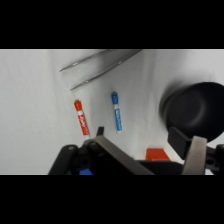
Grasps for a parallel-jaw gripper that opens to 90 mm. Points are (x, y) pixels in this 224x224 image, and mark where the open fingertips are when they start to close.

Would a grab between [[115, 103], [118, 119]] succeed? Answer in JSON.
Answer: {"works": false, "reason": "too_narrow"}

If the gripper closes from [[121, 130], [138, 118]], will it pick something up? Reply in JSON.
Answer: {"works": false, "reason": "finger_hits_object"}

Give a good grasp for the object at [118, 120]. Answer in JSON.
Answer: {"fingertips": [[110, 115], [123, 113]]}

